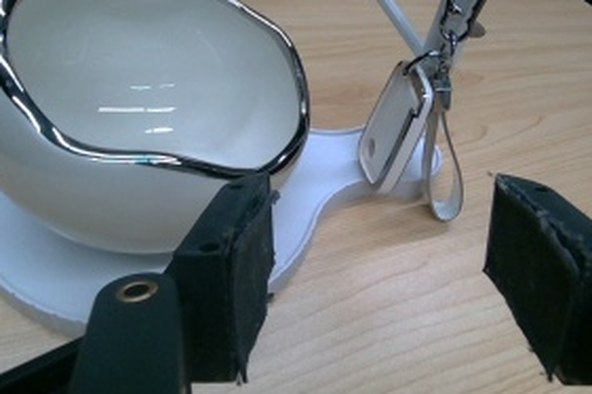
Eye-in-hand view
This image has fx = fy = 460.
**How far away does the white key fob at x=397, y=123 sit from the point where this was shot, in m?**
0.242 m

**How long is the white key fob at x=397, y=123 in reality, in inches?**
2.7 in

